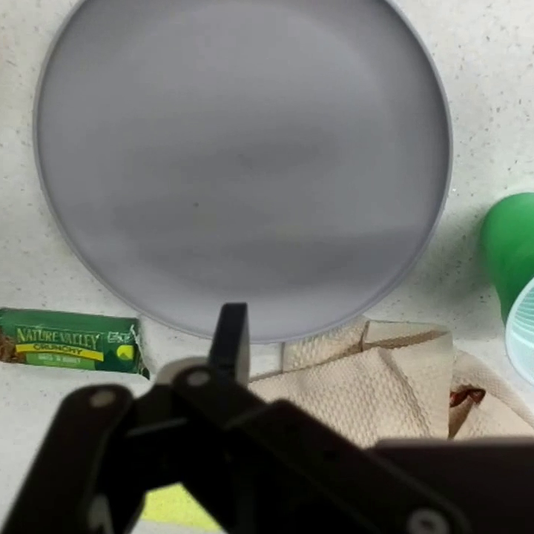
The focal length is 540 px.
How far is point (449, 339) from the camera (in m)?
0.401
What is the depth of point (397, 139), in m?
0.345
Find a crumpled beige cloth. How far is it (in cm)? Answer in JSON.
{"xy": [361, 386], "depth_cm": 41.1}
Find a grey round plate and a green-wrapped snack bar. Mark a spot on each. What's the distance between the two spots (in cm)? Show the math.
Grey round plate: pixel (244, 149), depth: about 35.5 cm
Green-wrapped snack bar: pixel (65, 342), depth: about 40.9 cm
Gap in the image plane: about 19.3 cm
Depth gap = 40.9 - 35.5 = 5.4 cm
Straight-line distance = sqrt(gap in the image plane^2 + depth gap^2) = sqrt(19.3^2 + 5.4^2) = 20.0 cm
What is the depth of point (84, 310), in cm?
42.0
